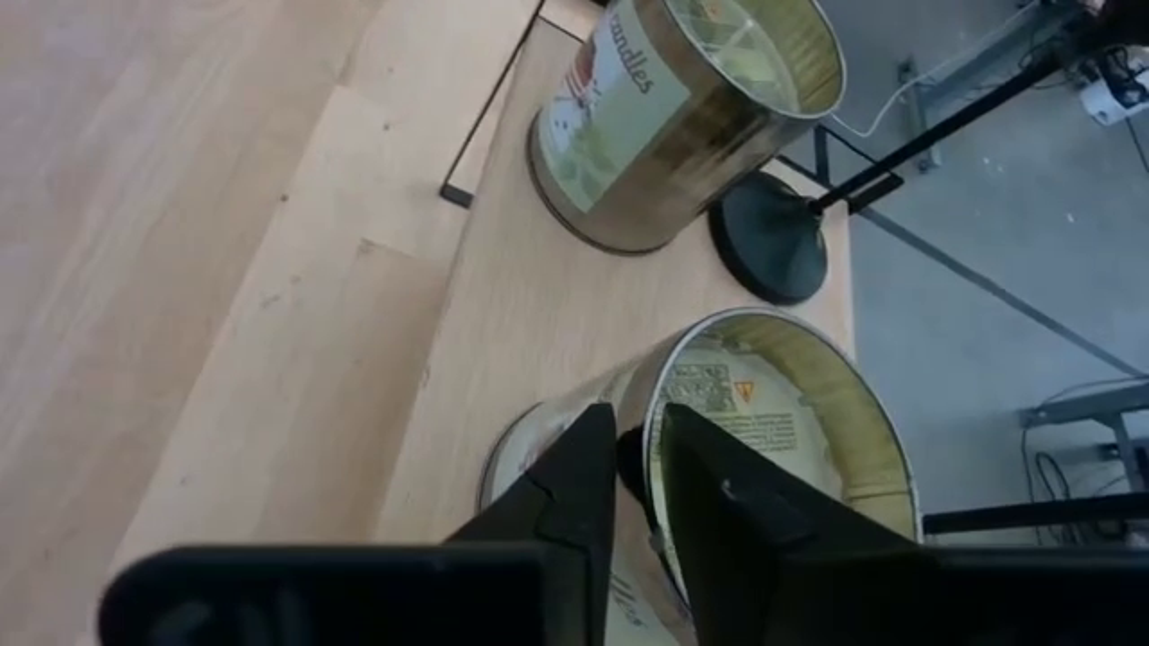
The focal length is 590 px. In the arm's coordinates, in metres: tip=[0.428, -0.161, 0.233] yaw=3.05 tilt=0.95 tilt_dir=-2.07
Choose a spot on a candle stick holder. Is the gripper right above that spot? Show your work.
Candle stick holder: at (776, 235)
Where the gripper would land: (632, 426)
Error right in the image ~ 0.124 m
Error up in the image ~ 0.126 m
Image right, in the arm's axes = (cos(yaw), sin(yaw)) = (cos(3.05), sin(3.05)) = (-0.996, 0.091)
Image up, in the arm's axes = (-sin(yaw), cos(yaw)) = (-0.091, -0.996)
Move = error right * image right + error up * image up = 0.124 * (-0.996, 0.091) + 0.126 * (-0.091, -0.996) = (-0.135, -0.114) m
Goal = tip + move = (0.428, -0.161) + (-0.135, -0.114) = (0.293, -0.275) m
Distance to move = sqrt((-0.135)**2 + (-0.114)**2) = 0.177 m
Lined up (within 0.02 m)? 0.177 >= 0.02, so no
